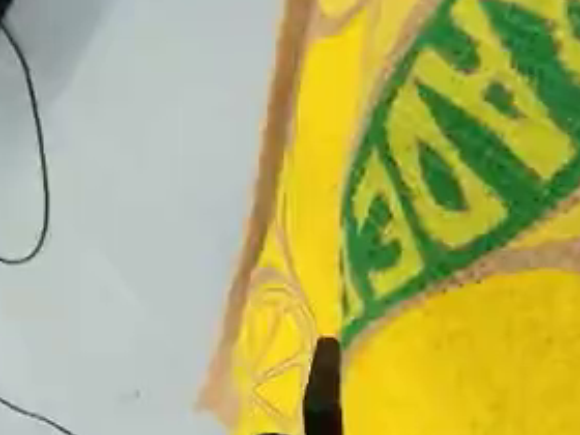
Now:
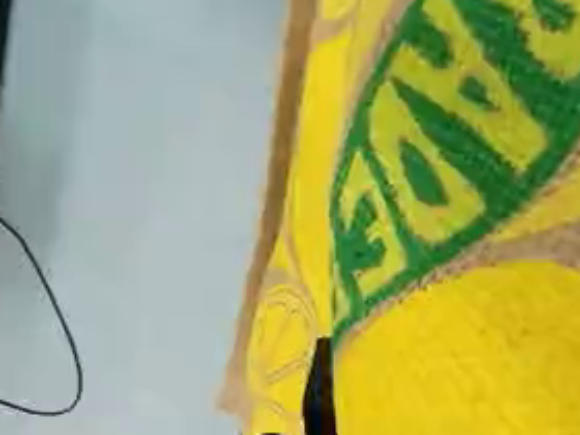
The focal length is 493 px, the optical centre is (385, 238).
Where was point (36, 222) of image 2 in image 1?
[49, 53]
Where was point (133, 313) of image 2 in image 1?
[127, 188]
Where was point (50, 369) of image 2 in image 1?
[12, 213]
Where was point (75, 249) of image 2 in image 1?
[85, 98]
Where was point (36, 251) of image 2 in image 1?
[38, 84]
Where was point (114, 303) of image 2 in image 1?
[109, 170]
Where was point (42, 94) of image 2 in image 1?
out of view
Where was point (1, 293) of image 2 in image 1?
out of view
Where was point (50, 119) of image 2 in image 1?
out of view
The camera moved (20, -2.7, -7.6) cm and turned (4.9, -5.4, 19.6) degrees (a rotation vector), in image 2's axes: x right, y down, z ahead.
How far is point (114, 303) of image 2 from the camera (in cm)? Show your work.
In image 1: (109, 170)
Lens distortion: small
Without the rotation = (109, 170) rotated by (-4.9, 5.4, -19.6) degrees = (167, 298)
Disparity in x = 167 - 114 = 53 px
Pixels from centre = 167 - 385 = -218 px
Depth = (focal length * move right - pixels from centre * move ahead) / disparity = (493 * 20 - (-218) * (-7.6)) / 53 = (9860 - 1656.8) / 53 = 8203.2 / 53 = 154.8 cm
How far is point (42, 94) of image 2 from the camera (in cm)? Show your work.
In image 1: out of view, so can't triangulate
Depth by eye ~ 142.7 cm
